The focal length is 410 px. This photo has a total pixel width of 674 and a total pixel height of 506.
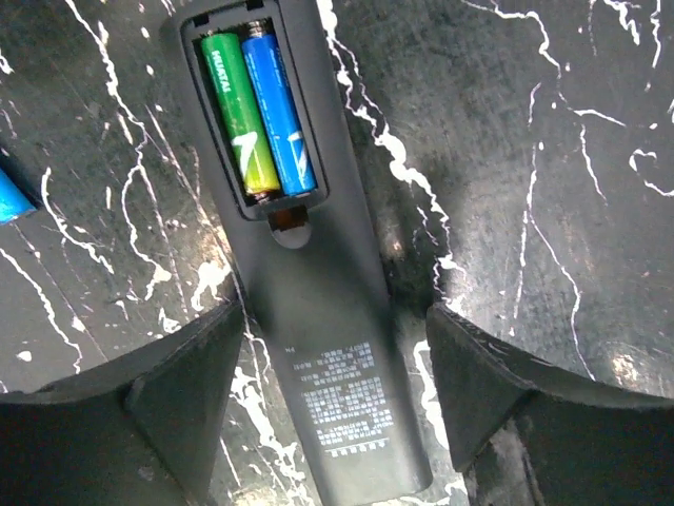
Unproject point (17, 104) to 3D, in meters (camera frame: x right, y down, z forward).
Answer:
(-0.104, -0.049, 0.131)

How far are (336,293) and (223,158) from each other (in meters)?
0.05

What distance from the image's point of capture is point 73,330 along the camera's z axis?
0.15 meters

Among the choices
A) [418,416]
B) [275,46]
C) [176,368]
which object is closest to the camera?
[176,368]

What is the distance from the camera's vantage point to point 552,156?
136 millimetres

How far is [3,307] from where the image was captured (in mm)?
152

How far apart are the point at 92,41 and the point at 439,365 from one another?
149mm

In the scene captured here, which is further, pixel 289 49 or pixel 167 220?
pixel 167 220

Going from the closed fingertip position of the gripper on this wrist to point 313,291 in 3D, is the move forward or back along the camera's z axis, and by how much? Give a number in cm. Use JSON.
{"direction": "back", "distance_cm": 1.8}

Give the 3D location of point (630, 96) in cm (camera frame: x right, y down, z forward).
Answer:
(9.4, -5.2, 13.1)

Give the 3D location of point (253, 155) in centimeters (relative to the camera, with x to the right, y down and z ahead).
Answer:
(-2.4, -2.9, 11.7)

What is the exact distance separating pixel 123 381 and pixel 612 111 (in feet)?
0.52

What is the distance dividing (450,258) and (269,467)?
0.12 meters

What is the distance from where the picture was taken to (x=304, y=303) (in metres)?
0.13

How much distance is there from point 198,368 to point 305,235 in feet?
0.16

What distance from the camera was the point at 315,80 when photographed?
11.3 cm

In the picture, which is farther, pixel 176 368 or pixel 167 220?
pixel 167 220

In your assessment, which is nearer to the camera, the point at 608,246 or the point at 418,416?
the point at 608,246

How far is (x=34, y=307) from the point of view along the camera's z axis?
5.99 inches

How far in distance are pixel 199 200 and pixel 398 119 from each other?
0.236ft

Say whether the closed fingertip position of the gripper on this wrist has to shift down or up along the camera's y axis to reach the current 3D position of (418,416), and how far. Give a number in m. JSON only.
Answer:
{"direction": "down", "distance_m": 0.046}

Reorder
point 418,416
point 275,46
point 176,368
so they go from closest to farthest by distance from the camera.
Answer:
point 176,368 < point 275,46 < point 418,416

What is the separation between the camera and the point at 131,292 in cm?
15.0

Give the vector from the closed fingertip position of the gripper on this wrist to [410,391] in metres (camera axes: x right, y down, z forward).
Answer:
(0.029, 0.031, 0.003)

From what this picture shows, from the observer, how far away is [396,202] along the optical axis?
141mm

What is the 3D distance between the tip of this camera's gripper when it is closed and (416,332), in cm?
3.3

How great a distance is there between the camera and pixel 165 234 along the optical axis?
14.4 centimetres
